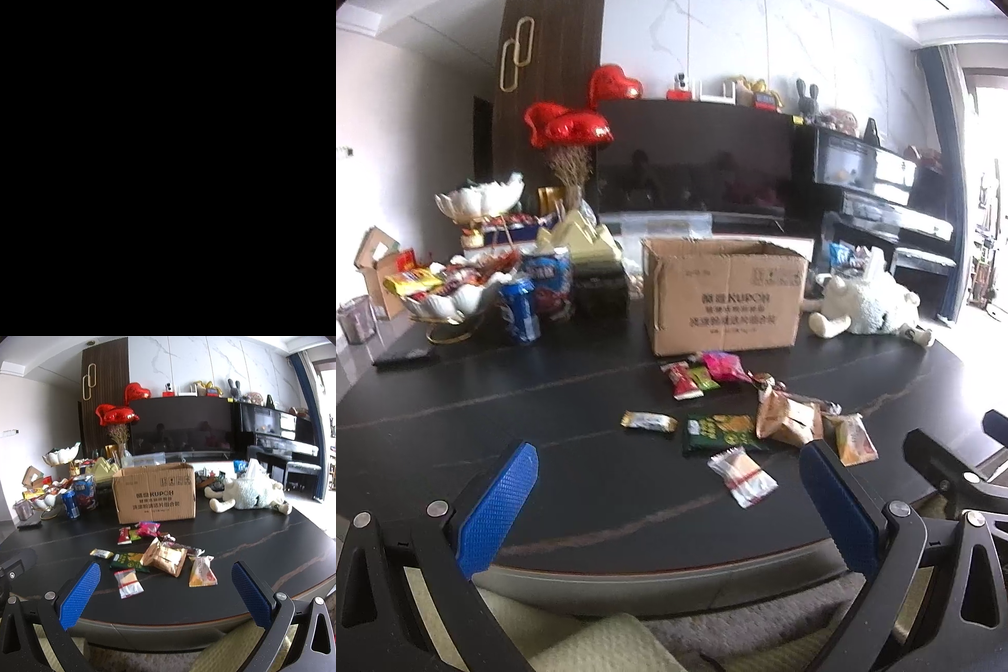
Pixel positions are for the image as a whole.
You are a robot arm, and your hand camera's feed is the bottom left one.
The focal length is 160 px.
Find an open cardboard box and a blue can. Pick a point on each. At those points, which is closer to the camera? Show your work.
Open cardboard box: at (154, 493), depth ≈ 44.1 cm
Blue can: at (70, 504), depth ≈ 51.5 cm
Comparison: 44.1 < 51.5
Answer: open cardboard box
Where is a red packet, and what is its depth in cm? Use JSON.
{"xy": [123, 536], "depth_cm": 40.2}
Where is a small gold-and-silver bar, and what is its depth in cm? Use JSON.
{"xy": [102, 553], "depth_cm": 35.6}
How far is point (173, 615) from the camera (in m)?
0.218
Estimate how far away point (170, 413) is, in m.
1.548
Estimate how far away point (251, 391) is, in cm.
141.8
